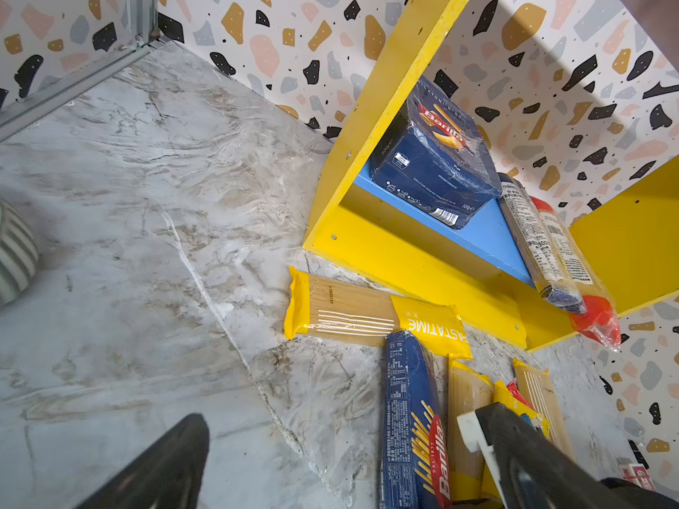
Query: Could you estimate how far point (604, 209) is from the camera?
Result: 0.530 metres
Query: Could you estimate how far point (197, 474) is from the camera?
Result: 0.086 metres
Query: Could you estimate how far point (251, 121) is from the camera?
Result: 0.528 metres
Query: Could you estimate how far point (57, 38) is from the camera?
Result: 0.419 metres
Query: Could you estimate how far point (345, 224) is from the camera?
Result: 0.481 metres
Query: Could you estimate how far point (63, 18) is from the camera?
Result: 0.418 metres
